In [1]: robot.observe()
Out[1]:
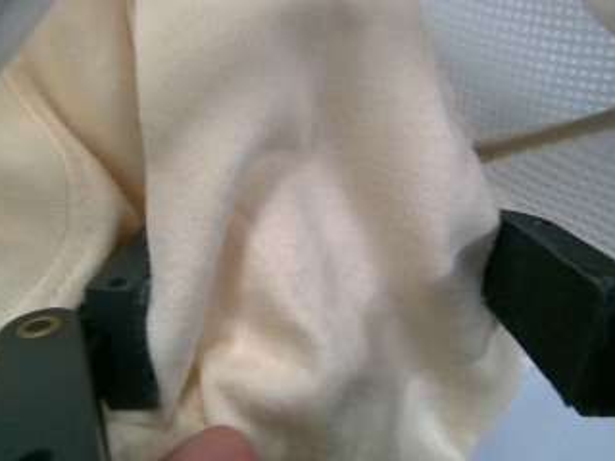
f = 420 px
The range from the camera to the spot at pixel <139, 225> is 89 mm.
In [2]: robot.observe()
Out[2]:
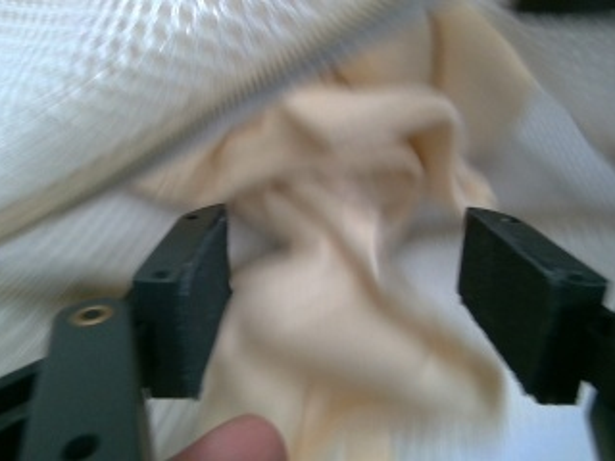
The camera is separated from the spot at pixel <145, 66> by 167 mm.
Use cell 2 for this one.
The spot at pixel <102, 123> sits 148 mm from the camera.
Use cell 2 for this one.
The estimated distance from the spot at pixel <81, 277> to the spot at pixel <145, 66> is 97 mm.
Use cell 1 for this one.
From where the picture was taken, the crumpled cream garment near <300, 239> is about 76 mm away.
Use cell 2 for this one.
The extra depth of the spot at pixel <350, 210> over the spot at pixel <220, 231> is 54 mm.
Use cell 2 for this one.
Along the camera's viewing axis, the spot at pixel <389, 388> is 120 mm out.
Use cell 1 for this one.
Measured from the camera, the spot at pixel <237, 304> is 76 mm away.
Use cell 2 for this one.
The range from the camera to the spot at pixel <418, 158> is 161 mm.
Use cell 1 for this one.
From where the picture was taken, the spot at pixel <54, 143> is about 86 mm away.
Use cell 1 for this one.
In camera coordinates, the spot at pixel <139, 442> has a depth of 72 mm.
